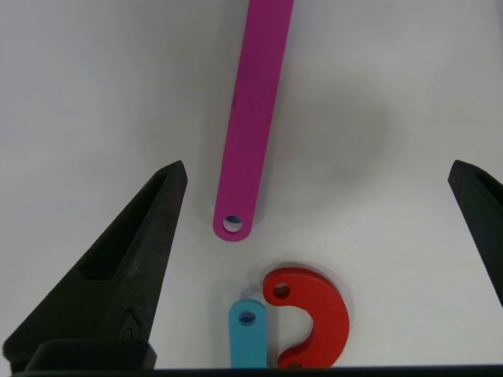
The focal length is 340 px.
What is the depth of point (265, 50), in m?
0.154
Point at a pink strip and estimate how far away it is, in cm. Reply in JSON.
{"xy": [238, 192], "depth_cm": 16.5}
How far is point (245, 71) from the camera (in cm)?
15.5
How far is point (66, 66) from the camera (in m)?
0.162
